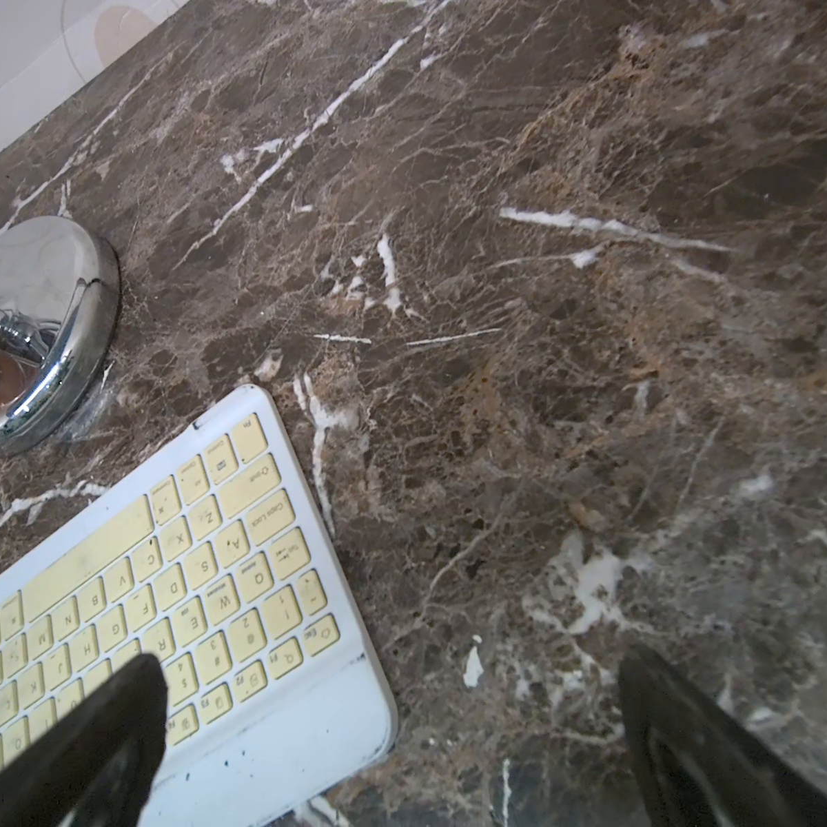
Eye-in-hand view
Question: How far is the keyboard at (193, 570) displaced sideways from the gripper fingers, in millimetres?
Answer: 85 millimetres to the left

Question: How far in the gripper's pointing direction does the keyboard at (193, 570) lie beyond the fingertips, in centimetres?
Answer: approx. 8.5 centimetres

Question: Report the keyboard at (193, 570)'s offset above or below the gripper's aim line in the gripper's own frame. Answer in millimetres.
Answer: 57 millimetres down

